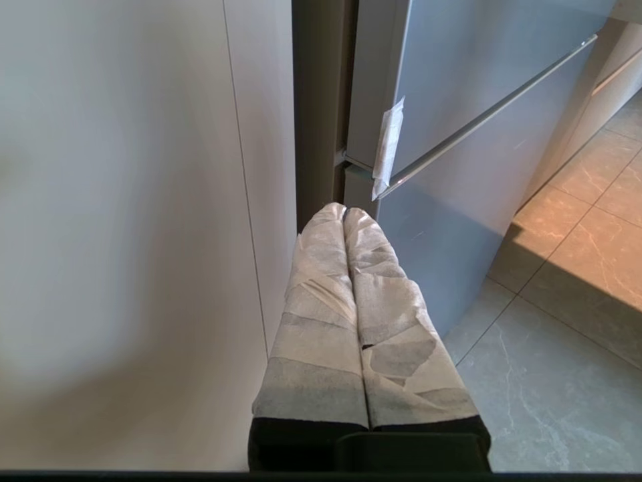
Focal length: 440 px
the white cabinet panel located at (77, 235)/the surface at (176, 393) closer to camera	The white cabinet panel located at (77, 235).
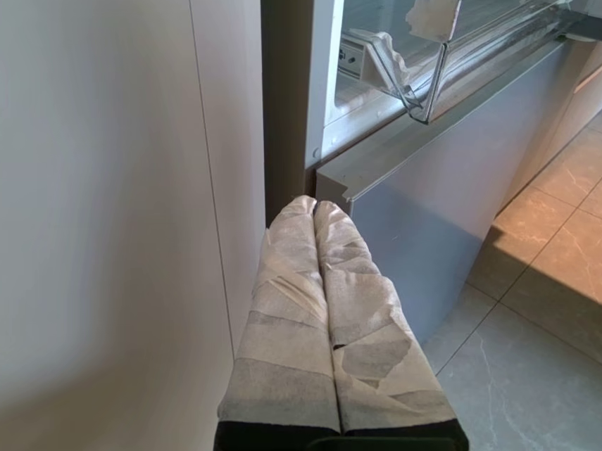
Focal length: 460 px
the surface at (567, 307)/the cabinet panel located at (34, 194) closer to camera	The cabinet panel located at (34, 194).
